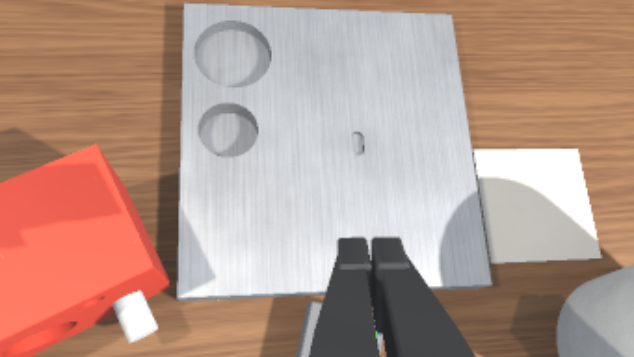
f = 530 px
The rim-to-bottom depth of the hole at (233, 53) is 1.0 cm.
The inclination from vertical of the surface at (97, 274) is 90°.
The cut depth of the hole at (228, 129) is 1.4 cm.
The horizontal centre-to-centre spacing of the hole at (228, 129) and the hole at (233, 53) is 5.2 cm.
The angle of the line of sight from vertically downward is 20°.
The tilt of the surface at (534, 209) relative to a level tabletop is 0°.
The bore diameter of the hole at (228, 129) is 3.5 cm.
